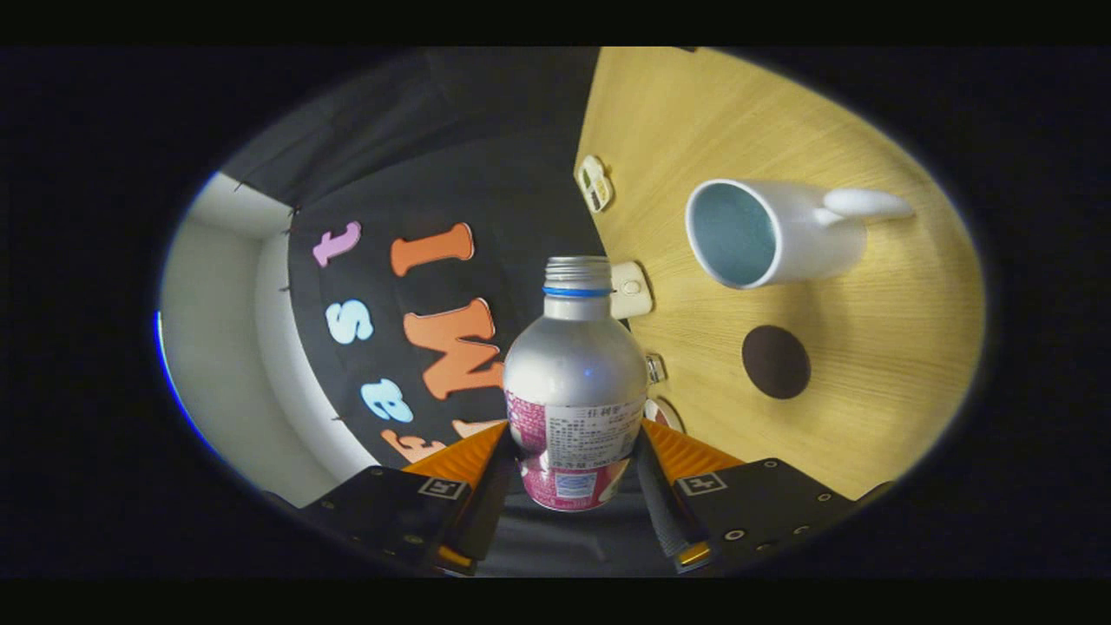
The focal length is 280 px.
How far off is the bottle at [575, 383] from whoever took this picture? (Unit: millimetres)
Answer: 99 mm
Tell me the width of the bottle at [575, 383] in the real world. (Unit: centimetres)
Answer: 5.9 cm
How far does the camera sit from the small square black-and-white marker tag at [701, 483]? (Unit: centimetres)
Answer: 7.0 cm
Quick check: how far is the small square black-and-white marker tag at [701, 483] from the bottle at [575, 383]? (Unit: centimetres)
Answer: 6.1 cm
